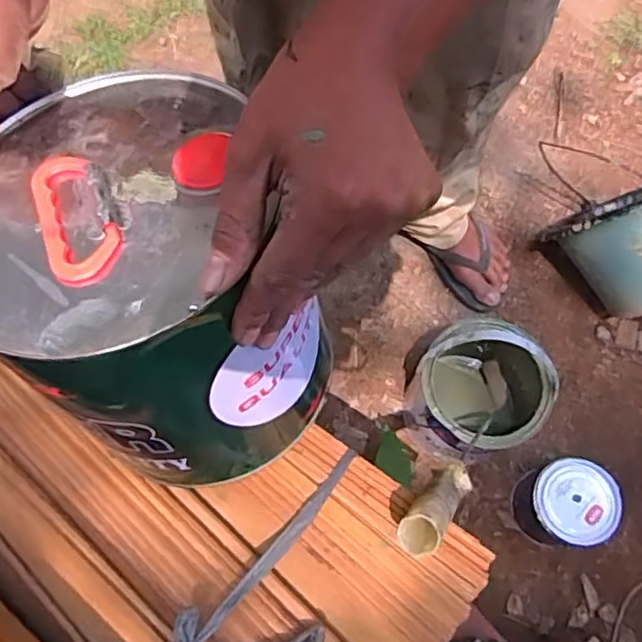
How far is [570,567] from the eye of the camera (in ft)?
3.083

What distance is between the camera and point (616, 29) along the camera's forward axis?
121.5 cm

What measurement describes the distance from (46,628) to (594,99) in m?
1.166

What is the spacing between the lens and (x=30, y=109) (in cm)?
38.1

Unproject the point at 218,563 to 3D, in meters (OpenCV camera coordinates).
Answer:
(-0.083, 0.196, 0.527)

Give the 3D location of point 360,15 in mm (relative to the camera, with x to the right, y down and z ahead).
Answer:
(18, -139, 295)

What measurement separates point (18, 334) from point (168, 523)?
0.283 m

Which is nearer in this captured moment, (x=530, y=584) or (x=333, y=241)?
(x=333, y=241)

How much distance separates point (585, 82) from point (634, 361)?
0.521 m

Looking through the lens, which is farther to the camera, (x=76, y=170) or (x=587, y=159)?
(x=587, y=159)

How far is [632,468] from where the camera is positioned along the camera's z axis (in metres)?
0.967

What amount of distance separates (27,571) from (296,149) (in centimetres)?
39.4

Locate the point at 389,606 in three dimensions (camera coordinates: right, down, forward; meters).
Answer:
(0.053, 0.222, 0.505)

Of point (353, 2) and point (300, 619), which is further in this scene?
point (300, 619)

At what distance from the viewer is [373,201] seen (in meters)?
0.268

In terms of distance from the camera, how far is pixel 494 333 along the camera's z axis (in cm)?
78.5

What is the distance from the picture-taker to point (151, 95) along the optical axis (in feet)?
1.229

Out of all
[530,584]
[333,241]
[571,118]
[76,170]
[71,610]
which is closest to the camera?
[333,241]

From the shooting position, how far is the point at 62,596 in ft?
1.587

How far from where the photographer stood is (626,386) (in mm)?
1021

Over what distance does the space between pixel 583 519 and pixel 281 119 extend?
0.751m

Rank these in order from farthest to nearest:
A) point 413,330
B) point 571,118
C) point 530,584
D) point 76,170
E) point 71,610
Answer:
point 571,118
point 413,330
point 530,584
point 71,610
point 76,170

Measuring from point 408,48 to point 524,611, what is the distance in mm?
835
